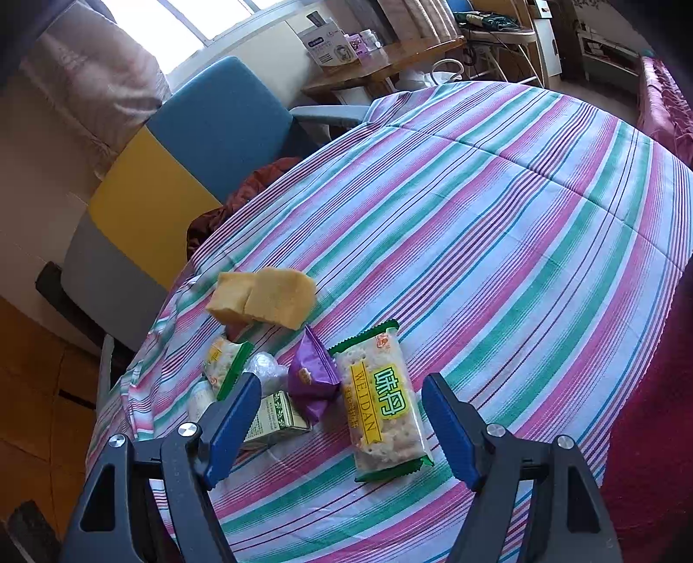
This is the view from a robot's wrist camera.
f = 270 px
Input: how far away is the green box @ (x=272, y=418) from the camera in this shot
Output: 18.3 cm.
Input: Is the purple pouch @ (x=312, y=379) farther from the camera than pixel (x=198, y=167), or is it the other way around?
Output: Pixel (x=198, y=167).
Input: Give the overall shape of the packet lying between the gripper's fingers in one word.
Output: Rectangular
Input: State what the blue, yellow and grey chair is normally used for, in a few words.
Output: Sitting on
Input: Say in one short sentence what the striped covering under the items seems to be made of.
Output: It seems to be made of fabric.
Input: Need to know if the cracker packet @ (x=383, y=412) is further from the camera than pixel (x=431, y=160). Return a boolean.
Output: False
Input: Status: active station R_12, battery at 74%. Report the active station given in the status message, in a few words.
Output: Station R_12
